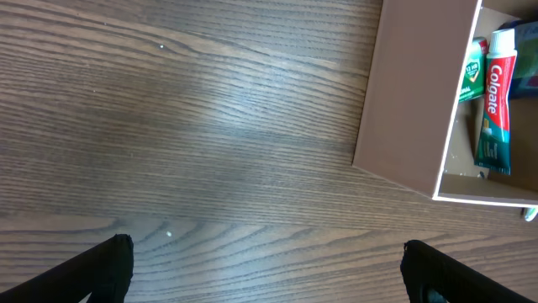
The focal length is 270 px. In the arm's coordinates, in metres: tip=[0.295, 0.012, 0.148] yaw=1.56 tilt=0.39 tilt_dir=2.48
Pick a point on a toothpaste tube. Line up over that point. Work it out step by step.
Toothpaste tube: pixel (492, 158)
Where the gripper would land: (226, 163)
Gap right in the image ≈ 0.283 m
Gap up in the image ≈ 0.001 m
Image right, in the arm's axes = (cos(yaw), sin(yaw)) = (cos(1.56), sin(1.56)) = (0.011, 1.000)
Image up, in the arm's axes = (-sin(yaw), cos(yaw)) = (-1.000, 0.011)
Move = gap right * image right + gap up * image up = 0.283 * (0.011, 1.000) + 0.001 * (-1.000, 0.011) = (0.002, 0.283) m
Goal = tip + move = (0.295, 0.012) + (0.002, 0.283) = (0.297, 0.295) m
Length of the move = sqrt(0.002^2 + 0.283^2) = 0.283 m
Lined up to begin with (within 0.02 m)? 0.283 >= 0.02, so no
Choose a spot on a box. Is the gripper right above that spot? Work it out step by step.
Box: pixel (419, 130)
Where the gripper would land: (226, 163)
Gap right in the image ≈ 0.132 m
Gap up in the image ≈ 0.035 m
Image right, in the arm's axes = (cos(yaw), sin(yaw)) = (cos(1.56), sin(1.56)) = (0.011, 1.000)
Image up, in the arm's axes = (-sin(yaw), cos(yaw)) = (-1.000, 0.011)
Move = gap right * image right + gap up * image up = 0.132 * (0.011, 1.000) + 0.035 * (-1.000, 0.011) = (-0.034, 0.132) m
Goal = tip + move = (0.295, 0.012) + (-0.034, 0.132) = (0.261, 0.144) m
Length of the move = sqrt((-0.034)^2 + 0.132^2) = 0.136 m
Lined up (within 0.02 m)? 0.136 >= 0.02, so no
